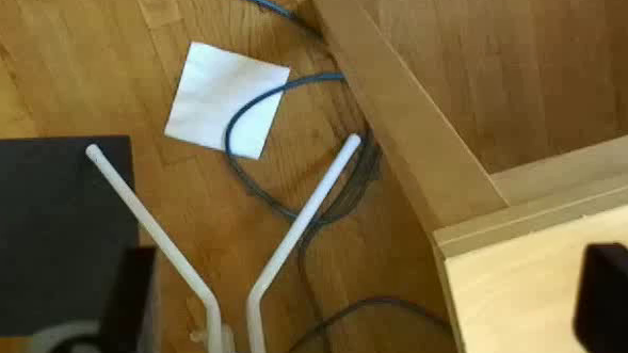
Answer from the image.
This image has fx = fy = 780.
how far away is the floor located at x=50, y=2 from the table located at x=530, y=343
(in m) Tell me briefly.
About 0.87 m apart.
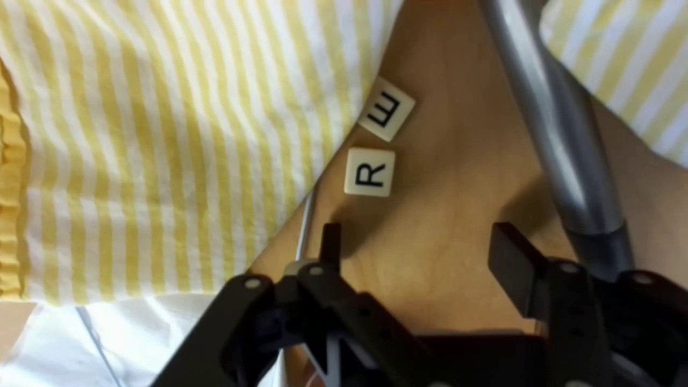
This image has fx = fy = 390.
how far away is the handle located at x=553, y=123 from the spot at x=554, y=331
(in m) Tell me briefly.
About 0.07 m apart.
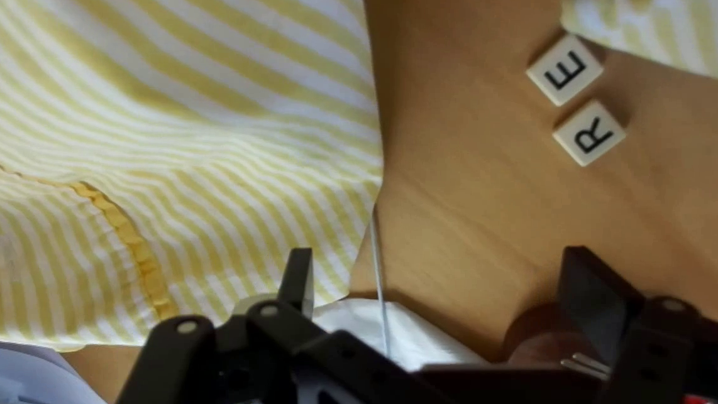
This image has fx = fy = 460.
how far away is the white sheet located at x=399, y=335 from the worktop located at x=463, y=185
(in m) Tell me briefly.
About 0.09 m apart.
